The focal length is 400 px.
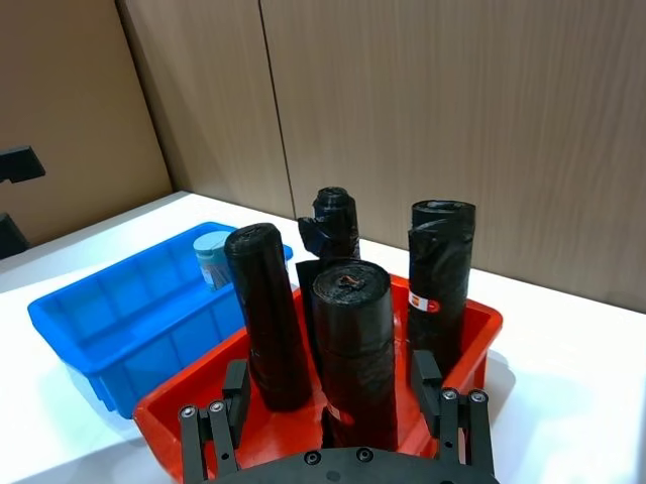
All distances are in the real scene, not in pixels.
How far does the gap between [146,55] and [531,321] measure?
2.680 feet

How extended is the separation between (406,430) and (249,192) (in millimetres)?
548

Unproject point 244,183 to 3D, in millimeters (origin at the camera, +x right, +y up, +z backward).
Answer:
(-145, 114, -756)

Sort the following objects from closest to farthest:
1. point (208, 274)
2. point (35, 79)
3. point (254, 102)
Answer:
point (208, 274), point (254, 102), point (35, 79)

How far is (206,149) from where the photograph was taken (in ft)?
2.602

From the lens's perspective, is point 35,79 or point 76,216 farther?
point 76,216

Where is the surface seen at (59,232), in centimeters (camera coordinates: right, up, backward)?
(-51.4, 2.0, -77.2)

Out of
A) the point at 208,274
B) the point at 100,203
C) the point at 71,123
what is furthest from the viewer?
the point at 100,203

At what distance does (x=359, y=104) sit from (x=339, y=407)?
397mm

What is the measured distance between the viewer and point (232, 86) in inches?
26.12

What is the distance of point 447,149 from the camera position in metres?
0.463

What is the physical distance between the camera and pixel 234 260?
27.8 cm

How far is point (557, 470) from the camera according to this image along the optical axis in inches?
10.74

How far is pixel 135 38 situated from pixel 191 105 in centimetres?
18.8

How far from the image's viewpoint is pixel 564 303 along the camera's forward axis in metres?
0.429

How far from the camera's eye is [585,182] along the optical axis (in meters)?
0.383

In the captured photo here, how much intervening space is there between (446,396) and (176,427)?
0.235 meters

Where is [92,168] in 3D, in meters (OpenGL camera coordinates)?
(-0.461, 0.149, -0.795)

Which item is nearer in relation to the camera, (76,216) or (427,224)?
(427,224)

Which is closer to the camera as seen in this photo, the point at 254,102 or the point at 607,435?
the point at 607,435

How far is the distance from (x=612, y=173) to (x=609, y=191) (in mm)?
17

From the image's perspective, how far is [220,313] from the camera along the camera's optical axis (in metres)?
0.400

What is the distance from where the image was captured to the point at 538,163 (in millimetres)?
405
